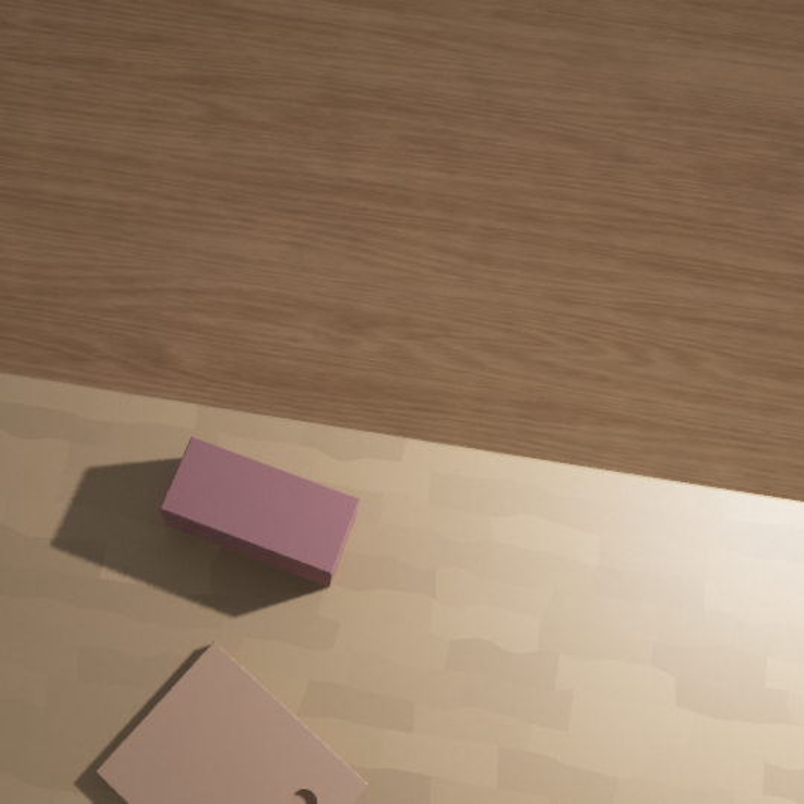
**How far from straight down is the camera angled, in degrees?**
21

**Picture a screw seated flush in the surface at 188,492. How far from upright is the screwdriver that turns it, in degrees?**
0

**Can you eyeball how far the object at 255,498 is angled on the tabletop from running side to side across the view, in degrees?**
19

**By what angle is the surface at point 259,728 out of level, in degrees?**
0

